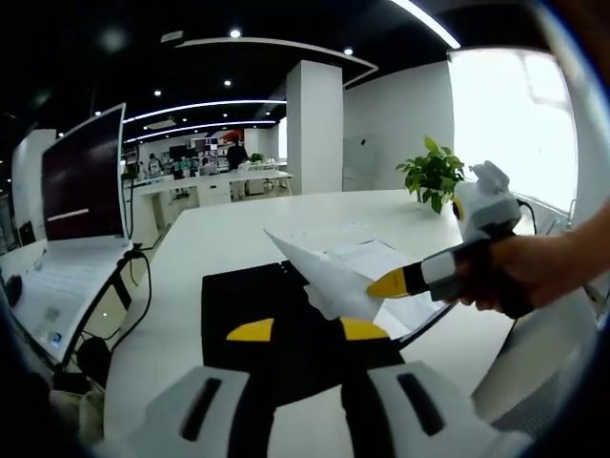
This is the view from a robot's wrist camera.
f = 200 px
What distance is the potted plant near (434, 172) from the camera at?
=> 79.3 centimetres or so.
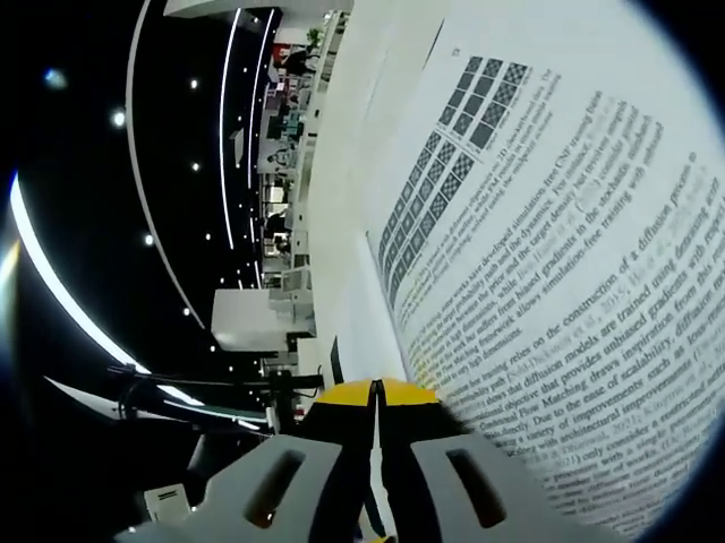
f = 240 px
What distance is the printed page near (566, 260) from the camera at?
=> 3.7 centimetres or so.
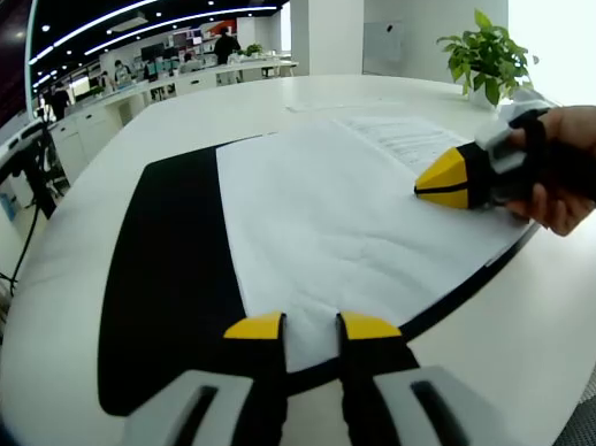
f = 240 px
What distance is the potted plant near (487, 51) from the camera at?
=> 45.2 centimetres or so.
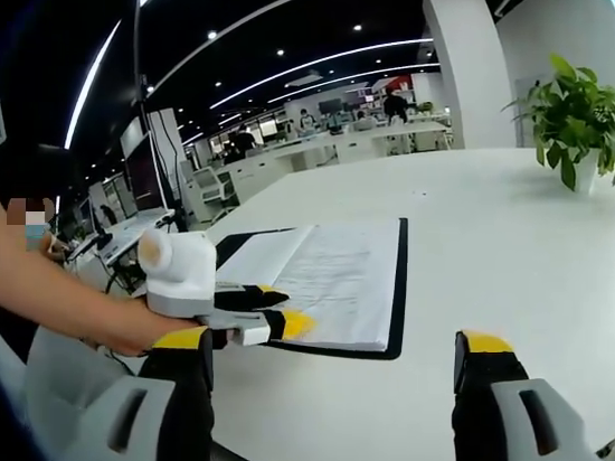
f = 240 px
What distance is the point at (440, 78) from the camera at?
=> 473.2 centimetres or so.
